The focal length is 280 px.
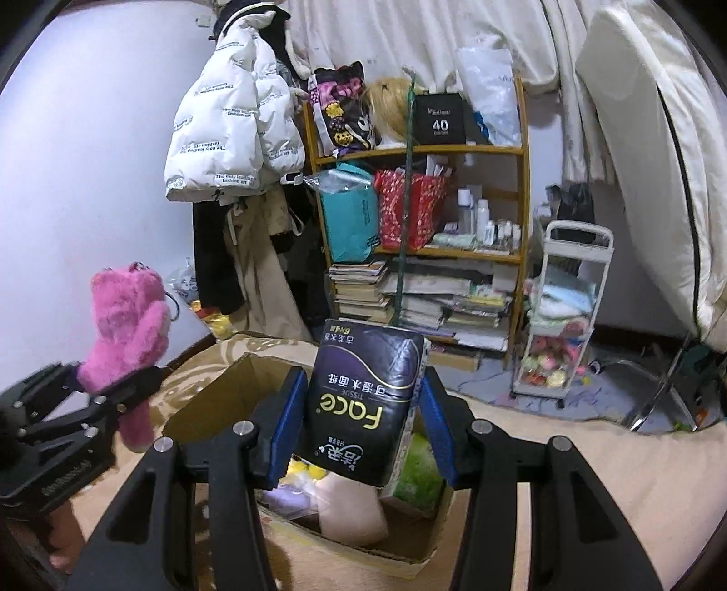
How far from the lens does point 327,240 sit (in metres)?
0.951

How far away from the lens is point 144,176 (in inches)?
31.43

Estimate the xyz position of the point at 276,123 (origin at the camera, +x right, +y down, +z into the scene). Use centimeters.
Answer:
(-26.3, -54.3, 70.1)

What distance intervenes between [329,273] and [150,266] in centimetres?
76.4

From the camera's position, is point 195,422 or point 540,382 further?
point 540,382

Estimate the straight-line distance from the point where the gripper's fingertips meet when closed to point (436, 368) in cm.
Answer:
95.0

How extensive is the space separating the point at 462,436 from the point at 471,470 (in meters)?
0.013

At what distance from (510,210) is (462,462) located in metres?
1.034

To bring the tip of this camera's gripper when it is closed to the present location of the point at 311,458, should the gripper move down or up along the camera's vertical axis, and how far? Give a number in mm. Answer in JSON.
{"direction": "down", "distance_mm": 26}

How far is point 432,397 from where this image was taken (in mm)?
93

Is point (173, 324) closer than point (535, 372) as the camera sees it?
No

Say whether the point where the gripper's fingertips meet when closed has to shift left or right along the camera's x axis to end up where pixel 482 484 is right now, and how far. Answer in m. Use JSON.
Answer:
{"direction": "right", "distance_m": 0.027}

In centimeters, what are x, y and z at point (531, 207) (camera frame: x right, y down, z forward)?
(61.8, -34.7, 85.1)

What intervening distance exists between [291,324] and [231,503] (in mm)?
1095

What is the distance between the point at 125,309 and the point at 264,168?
0.814 meters

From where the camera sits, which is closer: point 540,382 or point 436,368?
point 540,382

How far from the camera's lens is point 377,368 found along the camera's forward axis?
10.4cm

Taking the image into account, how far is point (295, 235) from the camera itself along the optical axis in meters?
1.081

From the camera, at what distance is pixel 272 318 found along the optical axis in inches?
44.36

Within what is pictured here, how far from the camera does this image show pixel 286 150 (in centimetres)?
76.4

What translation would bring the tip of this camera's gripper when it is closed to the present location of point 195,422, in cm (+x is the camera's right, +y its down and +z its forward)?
(-16.8, 8.4, 9.7)

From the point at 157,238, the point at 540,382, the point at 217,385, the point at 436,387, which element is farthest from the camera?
the point at 157,238

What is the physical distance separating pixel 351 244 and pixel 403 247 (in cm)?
18.9

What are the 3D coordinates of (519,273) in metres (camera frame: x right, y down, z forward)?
(0.497, -0.090, 0.789)

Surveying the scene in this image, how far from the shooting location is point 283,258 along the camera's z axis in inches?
41.99

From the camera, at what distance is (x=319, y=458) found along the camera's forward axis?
0.098 metres

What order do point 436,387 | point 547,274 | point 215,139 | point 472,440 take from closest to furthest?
1. point 472,440
2. point 436,387
3. point 215,139
4. point 547,274
